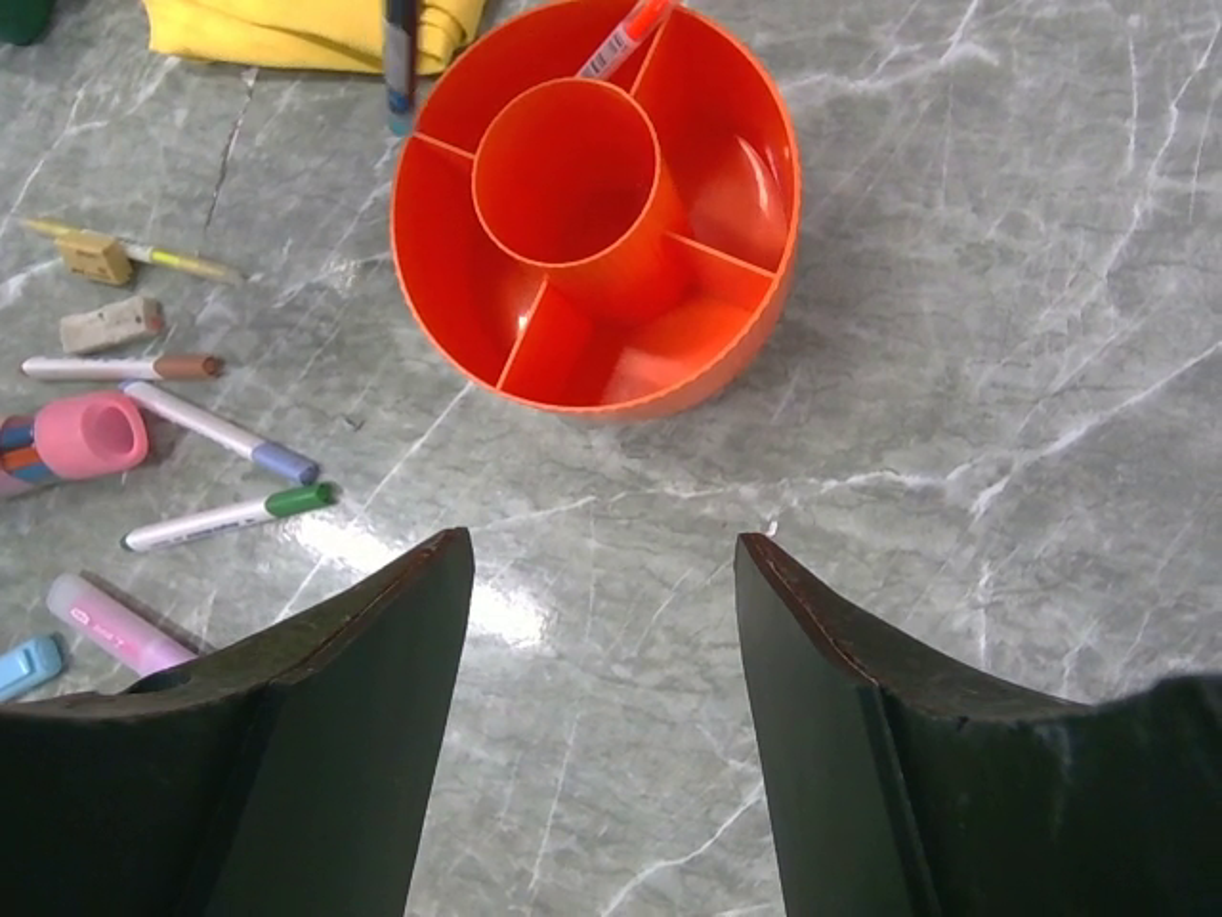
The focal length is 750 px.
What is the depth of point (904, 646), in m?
0.087
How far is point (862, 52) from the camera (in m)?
0.337
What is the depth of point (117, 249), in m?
0.400
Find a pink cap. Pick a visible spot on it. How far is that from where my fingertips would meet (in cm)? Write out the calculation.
Where the fingertips would meet: at (598, 548), depth ≈ 14.9 cm
Pink cap: at (90, 434), depth ≈ 37.1 cm
Ahead = object depth - fingertip depth = 37.1 - 14.9 = 22.2 cm
Right of the fingertips ≈ -26.2 cm
Down from the fingertips ≈ -2.8 cm
Total distance = √(ahead² + right² + down²) = √(22.2² + (-26.2)² + (-2.8)²) = 34.5 cm
